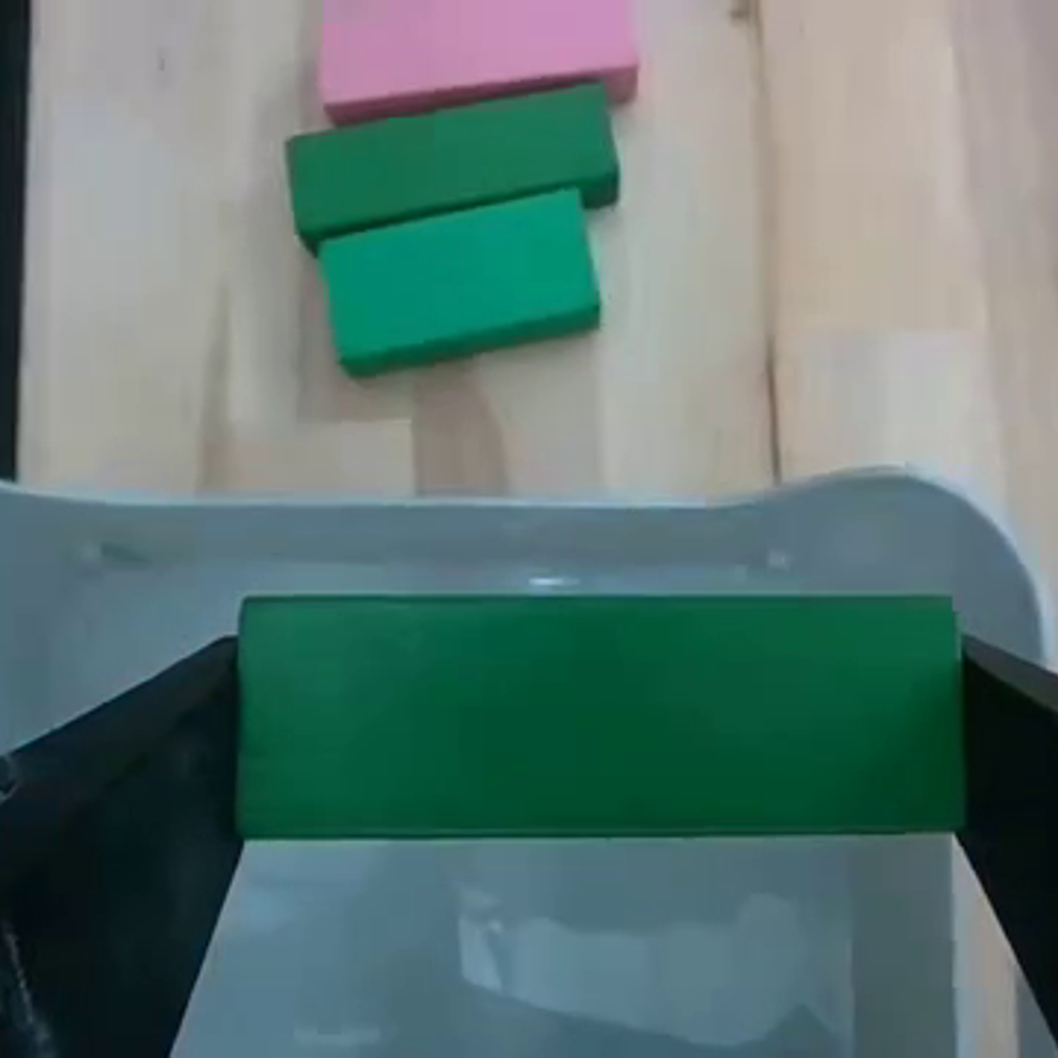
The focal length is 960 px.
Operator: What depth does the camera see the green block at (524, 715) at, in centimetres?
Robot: Approximately 9.3 centimetres
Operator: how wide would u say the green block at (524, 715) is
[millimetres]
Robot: Approximately 23 millimetres
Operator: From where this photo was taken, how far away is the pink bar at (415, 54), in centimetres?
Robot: Approximately 22.3 centimetres
